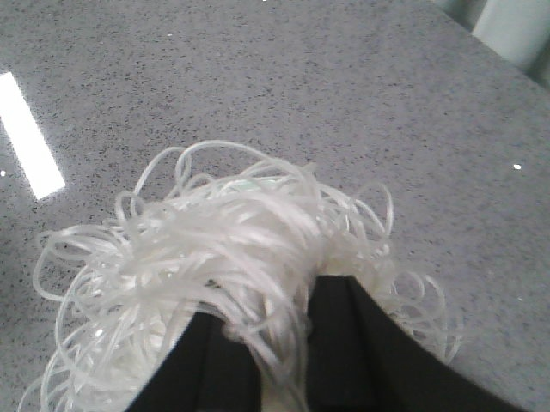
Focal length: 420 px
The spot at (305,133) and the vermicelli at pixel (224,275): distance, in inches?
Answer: about 13.3 inches
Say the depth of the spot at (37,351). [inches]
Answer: about 13.1 inches
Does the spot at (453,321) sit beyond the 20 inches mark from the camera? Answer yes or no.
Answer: no
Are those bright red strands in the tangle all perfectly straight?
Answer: No, the strands are white rather than red, and many of them are curled and looped.
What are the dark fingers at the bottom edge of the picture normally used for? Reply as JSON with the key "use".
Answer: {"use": "gripping and holding objects"}
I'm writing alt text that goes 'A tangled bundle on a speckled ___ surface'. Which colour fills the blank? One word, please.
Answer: Grey
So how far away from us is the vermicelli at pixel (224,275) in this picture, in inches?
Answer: about 4.2 inches
